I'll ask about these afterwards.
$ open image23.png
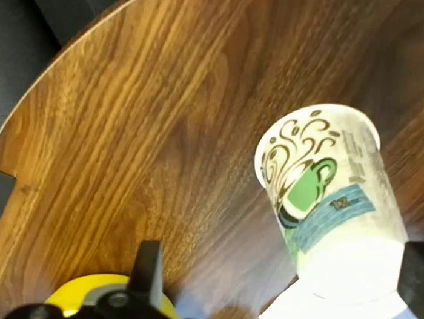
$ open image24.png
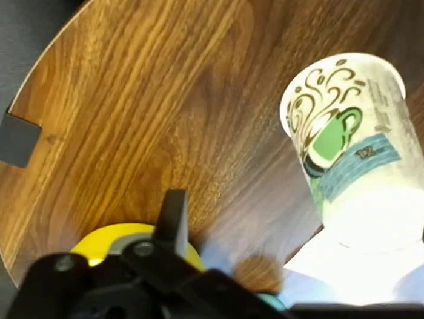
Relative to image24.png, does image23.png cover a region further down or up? up
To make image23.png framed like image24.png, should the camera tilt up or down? down
